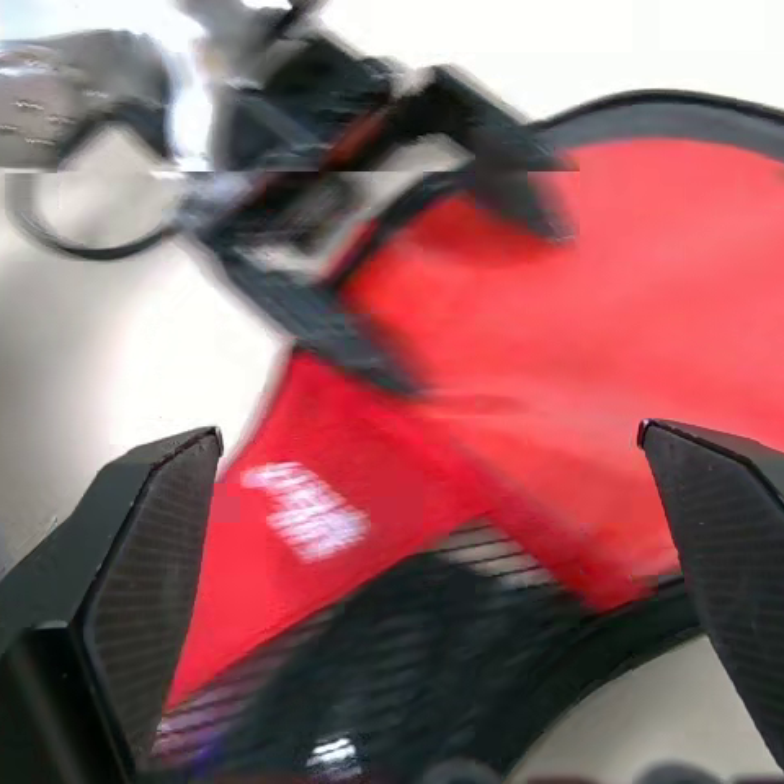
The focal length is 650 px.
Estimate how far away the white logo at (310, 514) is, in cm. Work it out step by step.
Actual size ≈ 3.4 cm
Edges: (266, 466), (343, 549)
Size in pixels = √((343 − 266)² + (549 − 466)²) = 113 px
Depth = focal length × actual size ÷ size in pixels = 650 × 3.4 ÷ 113 = 19.6 cm
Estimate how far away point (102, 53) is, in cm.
20.3
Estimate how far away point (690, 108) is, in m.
0.227
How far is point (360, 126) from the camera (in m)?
0.200
